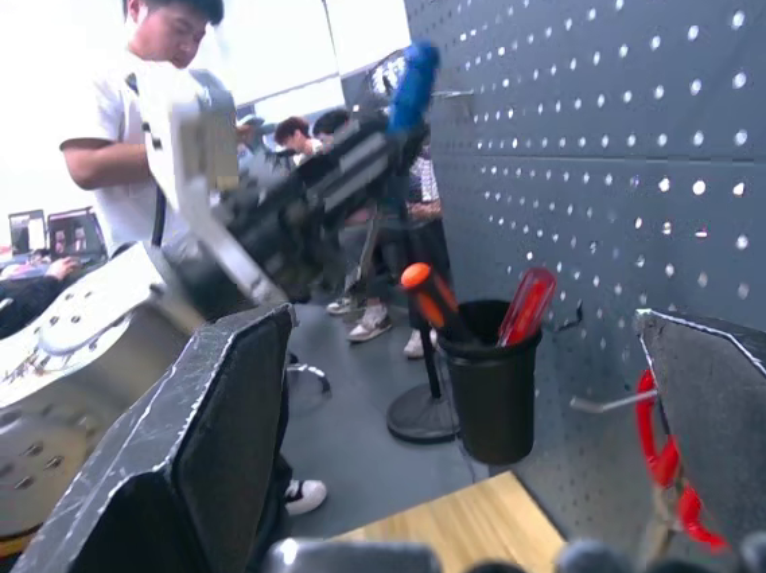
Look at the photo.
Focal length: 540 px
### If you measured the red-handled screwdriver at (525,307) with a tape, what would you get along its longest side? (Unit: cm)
About 6.0 centimeters.

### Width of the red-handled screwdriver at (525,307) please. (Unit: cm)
2.4 centimeters wide.

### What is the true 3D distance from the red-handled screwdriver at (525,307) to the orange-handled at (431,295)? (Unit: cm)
roughly 6.7 centimeters

